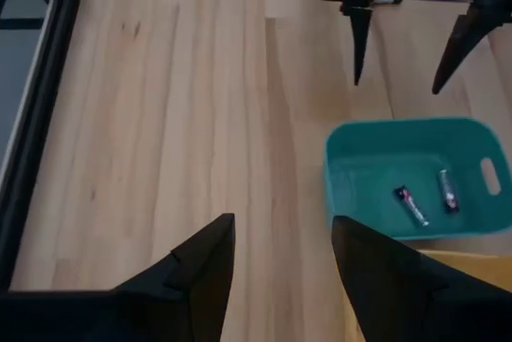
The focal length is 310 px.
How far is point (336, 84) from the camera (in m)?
0.356
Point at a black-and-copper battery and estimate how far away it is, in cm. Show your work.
Pixel: (402, 194)
Edge pixels: (398, 188), (427, 224)
Span in pixels = √((427 - 398)² + (224 - 188)²) = 46 px
Physical span ≈ 4.3 cm
Depth = focal length × physical span / span in pixels = 310 × 4.3 / 46 = 29.0 cm
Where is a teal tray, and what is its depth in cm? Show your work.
Pixel: (386, 155)
Edge pixels: (419, 120), (424, 239)
Span in pixels = √((424 - 419)² + (239 - 120)²) = 119 px
Physical span ≈ 11.2 cm
Depth = focal length × physical span / span in pixels = 310 × 11.2 / 119 = 29.2 cm
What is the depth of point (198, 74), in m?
0.363
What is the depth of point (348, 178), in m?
0.314
